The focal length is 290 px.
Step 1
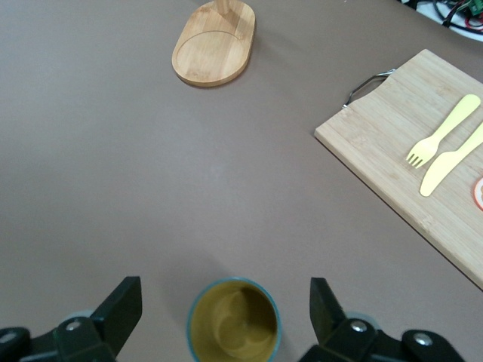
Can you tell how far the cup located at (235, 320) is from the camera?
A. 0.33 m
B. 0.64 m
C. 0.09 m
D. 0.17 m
A
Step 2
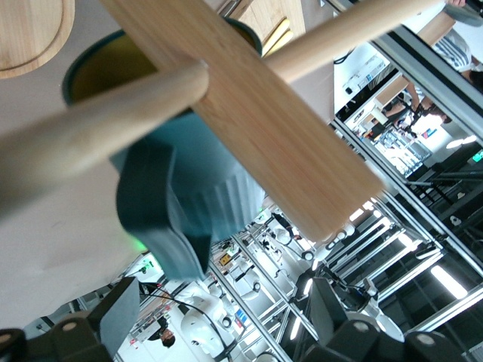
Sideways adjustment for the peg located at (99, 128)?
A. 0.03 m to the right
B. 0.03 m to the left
B
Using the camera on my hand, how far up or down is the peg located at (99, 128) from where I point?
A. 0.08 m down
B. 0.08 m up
B
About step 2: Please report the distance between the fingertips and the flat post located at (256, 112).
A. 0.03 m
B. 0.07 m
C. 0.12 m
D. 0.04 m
C
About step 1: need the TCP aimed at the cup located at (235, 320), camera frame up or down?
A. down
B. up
A
